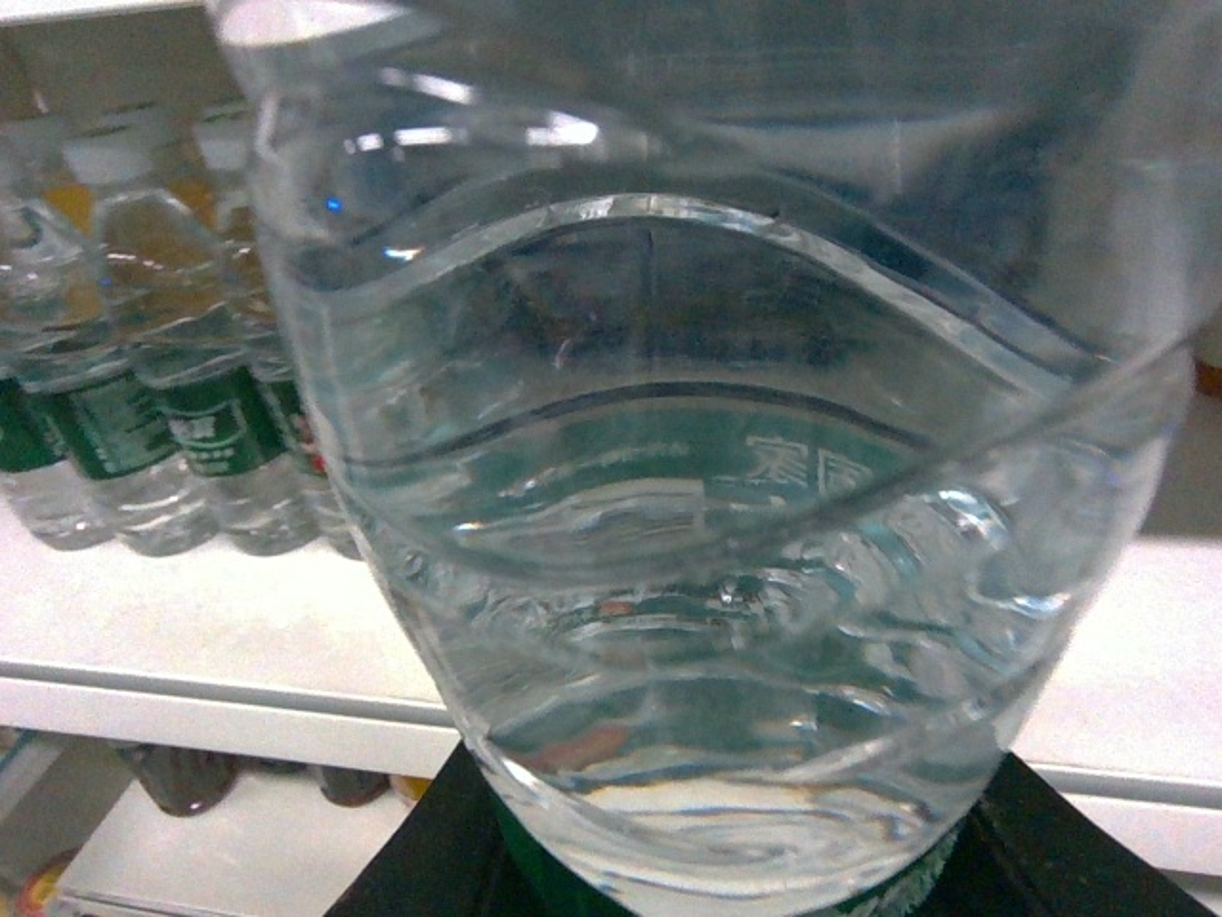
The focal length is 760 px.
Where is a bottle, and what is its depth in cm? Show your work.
Position in the image: (167, 306)
Opposite edges: (112, 128), (256, 553)
Apparent size = sqrt((256 - 112)^2 + (553 - 128)^2) = 449 px
Physical size: about 22.4 cm
Depth = focal length * physical size / apparent size = 760 * 22.4 / 449 = 37.9 cm
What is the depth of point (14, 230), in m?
0.350
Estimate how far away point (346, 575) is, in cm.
42.1
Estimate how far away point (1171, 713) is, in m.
0.308
